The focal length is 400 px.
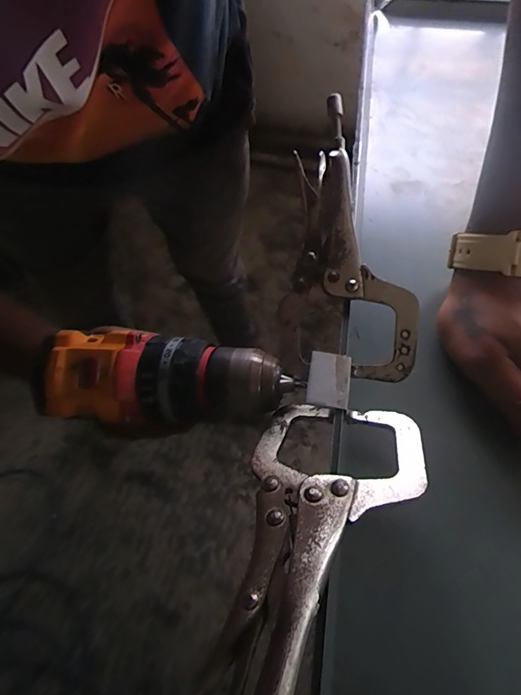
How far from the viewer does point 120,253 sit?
4.611 feet

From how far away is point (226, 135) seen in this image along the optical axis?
1.905ft

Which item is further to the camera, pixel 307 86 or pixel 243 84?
pixel 307 86

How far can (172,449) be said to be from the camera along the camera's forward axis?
3.803 ft

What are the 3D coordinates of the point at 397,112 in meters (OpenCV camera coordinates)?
(0.148, -0.255, 0.435)

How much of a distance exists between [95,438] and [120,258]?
0.63 m

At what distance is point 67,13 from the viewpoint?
0.21m

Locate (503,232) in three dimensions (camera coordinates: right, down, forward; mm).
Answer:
(150, -71, 248)

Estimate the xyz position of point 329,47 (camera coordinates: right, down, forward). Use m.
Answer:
(0.257, -1.117, 1.496)

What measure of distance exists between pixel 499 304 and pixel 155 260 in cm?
133.6

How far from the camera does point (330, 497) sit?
7.10 inches

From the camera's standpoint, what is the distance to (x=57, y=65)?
235 mm

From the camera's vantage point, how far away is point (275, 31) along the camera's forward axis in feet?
4.90

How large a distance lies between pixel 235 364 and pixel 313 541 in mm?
103

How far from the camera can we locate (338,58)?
4.934ft

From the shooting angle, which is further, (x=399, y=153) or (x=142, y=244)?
(x=142, y=244)

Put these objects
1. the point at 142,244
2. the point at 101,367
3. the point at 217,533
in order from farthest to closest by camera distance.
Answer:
the point at 142,244 > the point at 217,533 > the point at 101,367

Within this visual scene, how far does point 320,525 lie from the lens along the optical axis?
16.8 cm

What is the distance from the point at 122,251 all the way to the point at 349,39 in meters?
1.13

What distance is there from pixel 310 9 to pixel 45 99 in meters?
1.57

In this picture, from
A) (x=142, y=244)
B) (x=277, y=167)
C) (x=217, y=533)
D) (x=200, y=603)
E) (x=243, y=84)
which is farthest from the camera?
(x=277, y=167)

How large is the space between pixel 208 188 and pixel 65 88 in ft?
1.26

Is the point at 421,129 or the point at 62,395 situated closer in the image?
the point at 62,395
